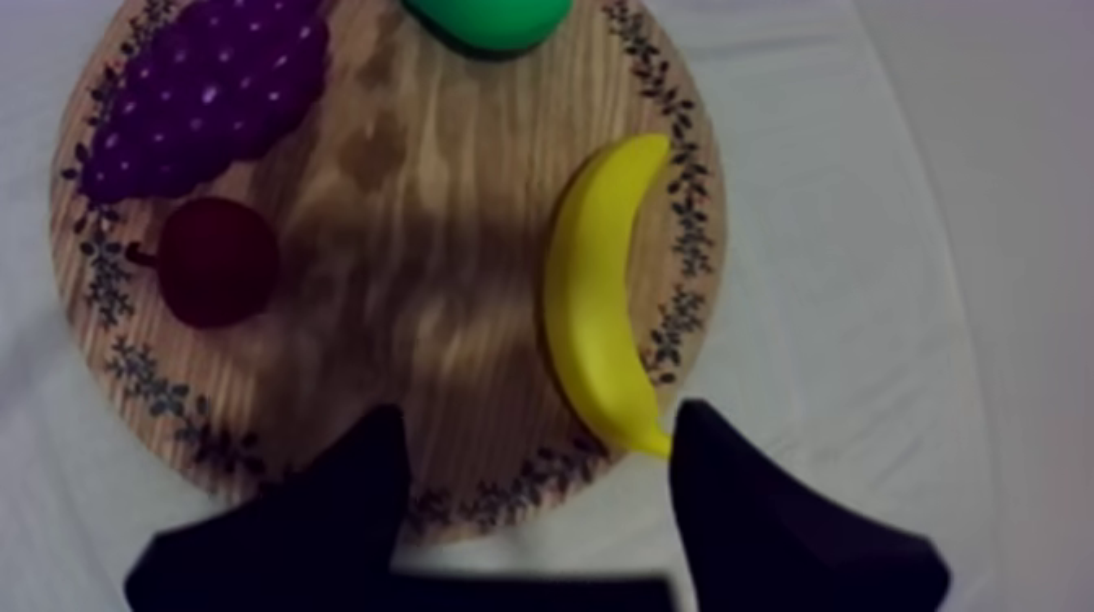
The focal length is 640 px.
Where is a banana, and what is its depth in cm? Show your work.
Position in the image: (586, 319)
Edges: (606, 148), (606, 440)
Apparent size = 440 - 148 = 292 px
Real size ≈ 11.9 cm
Depth = focal length · real size / apparent size = 640 · 11.9 / 292 = 26.1 cm
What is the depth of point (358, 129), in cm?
24.8
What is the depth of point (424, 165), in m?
0.26
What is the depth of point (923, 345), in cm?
37.1
